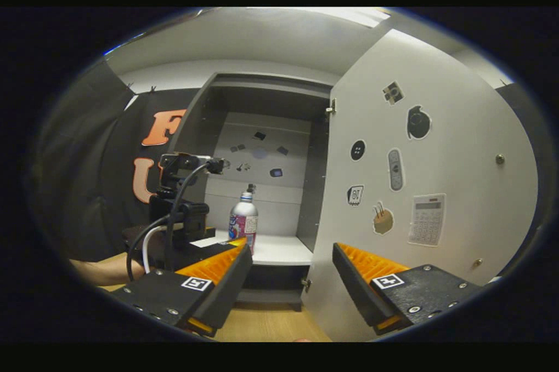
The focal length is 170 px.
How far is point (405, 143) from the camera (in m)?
0.162
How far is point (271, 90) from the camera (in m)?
0.412
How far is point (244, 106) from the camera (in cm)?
56.0
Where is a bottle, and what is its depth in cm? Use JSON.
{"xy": [243, 221], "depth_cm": 39.2}
